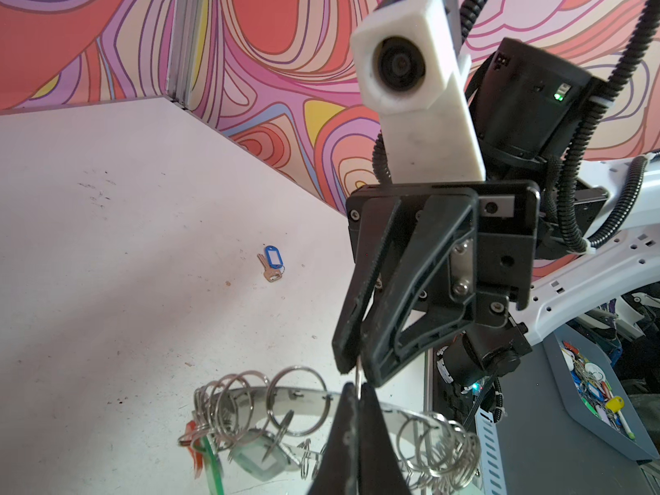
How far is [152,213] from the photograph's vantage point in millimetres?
424

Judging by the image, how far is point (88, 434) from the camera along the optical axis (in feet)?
0.812

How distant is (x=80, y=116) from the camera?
497 millimetres

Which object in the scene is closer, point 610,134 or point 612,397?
point 610,134

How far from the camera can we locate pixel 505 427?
1.388ft

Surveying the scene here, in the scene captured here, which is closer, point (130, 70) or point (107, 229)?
point (107, 229)

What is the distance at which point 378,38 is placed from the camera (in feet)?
0.330

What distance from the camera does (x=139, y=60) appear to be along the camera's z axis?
1.976 ft

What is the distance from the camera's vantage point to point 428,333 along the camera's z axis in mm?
122

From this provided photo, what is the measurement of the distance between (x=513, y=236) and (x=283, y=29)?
63.9 cm

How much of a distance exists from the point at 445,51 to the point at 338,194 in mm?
619

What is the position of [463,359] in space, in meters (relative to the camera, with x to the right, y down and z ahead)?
(0.204, 0.158, 0.405)

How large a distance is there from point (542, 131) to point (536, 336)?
0.293m

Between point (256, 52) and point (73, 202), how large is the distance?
44.8 cm

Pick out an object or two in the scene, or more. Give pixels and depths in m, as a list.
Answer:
- blue-tagged key (273, 262): 0.455 m

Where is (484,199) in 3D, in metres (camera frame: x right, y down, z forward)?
(0.076, -0.022, 0.128)

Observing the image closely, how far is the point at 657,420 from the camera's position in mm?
1506

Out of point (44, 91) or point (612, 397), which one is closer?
point (44, 91)
